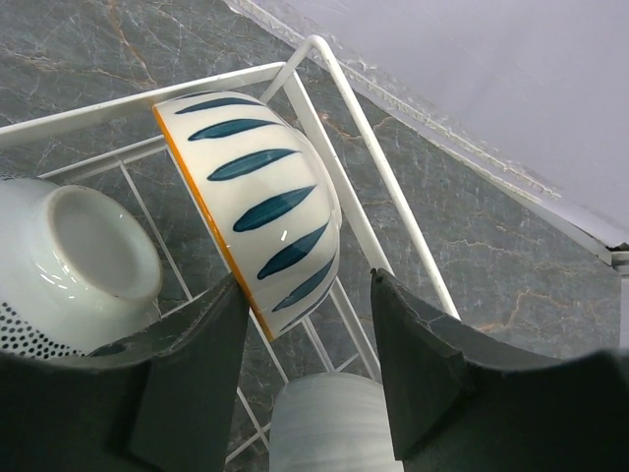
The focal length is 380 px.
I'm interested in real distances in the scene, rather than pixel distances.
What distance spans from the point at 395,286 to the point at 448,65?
0.25 m

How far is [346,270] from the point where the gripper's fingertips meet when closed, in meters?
0.17

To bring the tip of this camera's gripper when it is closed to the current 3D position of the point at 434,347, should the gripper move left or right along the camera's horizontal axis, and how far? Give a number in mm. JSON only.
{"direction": "right", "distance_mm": 26}

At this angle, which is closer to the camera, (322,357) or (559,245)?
(322,357)

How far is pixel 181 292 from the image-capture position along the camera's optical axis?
24.9 cm

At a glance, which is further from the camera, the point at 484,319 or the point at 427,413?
the point at 484,319

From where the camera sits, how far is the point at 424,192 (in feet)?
1.21

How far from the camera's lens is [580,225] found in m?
0.49

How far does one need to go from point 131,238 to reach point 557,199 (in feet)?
1.58

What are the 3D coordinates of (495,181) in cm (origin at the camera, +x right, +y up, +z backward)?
(20.1, 6.2, -42.3)

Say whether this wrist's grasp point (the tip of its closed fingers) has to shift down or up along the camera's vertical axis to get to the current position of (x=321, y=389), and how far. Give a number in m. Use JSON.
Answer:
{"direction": "down", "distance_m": 0.054}

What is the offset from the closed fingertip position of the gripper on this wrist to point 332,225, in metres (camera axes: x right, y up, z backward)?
(0.009, 0.021, 0.006)

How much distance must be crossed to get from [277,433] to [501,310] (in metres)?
0.31

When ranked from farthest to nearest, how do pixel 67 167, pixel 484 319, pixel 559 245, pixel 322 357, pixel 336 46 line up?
pixel 559 245
pixel 484 319
pixel 336 46
pixel 322 357
pixel 67 167

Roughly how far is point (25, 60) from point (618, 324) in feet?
2.21

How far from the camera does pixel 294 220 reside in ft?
0.43

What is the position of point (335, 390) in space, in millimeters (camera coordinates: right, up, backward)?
(10, -70, -175)

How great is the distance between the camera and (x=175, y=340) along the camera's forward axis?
81 mm

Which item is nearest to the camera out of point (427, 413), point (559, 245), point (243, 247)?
point (427, 413)

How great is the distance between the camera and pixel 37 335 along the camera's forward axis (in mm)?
103

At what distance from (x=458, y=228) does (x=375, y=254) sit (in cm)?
22.1

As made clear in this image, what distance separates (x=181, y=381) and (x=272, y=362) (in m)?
0.21

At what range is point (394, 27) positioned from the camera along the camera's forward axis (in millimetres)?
284

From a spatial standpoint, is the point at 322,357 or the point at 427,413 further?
the point at 322,357

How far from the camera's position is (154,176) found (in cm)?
25.3

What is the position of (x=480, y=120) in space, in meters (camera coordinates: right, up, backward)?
(0.155, 0.109, -0.357)

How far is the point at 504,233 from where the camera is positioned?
0.42m
